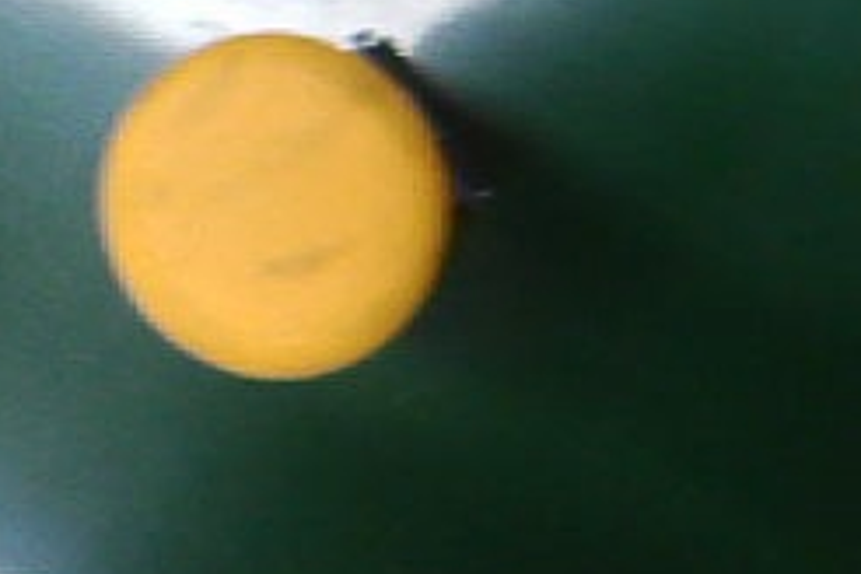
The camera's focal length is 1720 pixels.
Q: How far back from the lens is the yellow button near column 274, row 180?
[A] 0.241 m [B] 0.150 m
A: B
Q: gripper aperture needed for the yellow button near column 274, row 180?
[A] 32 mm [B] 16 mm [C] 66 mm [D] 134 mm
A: A
